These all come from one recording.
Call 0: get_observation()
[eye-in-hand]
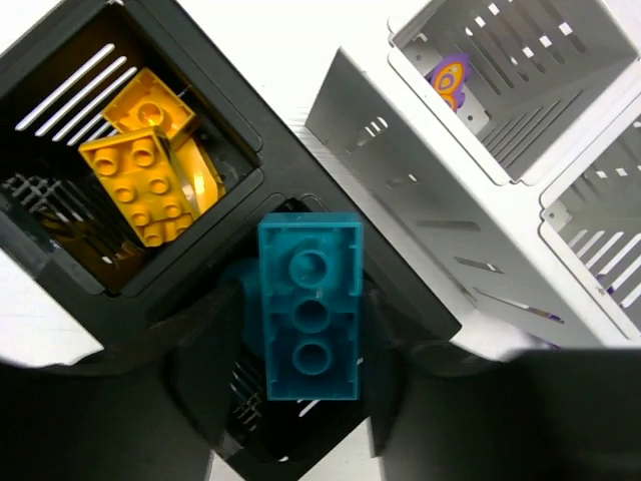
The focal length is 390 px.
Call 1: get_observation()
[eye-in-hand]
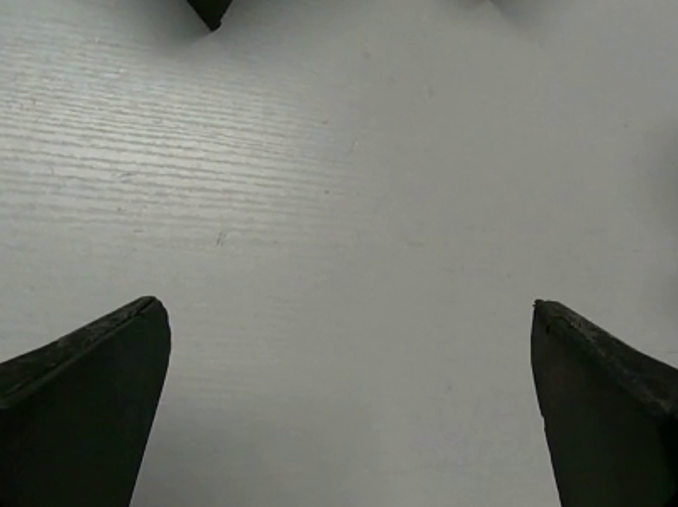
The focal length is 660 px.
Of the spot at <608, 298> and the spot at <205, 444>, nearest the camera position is the spot at <205, 444>.
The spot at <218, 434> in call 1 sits 30 cm from the camera.
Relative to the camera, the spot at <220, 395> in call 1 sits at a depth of 30 cm.
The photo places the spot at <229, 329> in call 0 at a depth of 12 cm.
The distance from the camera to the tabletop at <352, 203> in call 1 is 33 cm.
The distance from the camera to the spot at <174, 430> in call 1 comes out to 29 cm.
